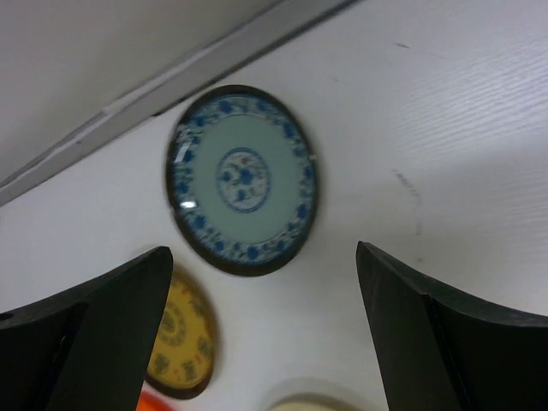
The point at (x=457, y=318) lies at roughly 6.9 cm from the camera.
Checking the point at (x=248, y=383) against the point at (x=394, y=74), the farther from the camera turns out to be the point at (x=248, y=383).
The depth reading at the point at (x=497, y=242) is 20.5 cm.
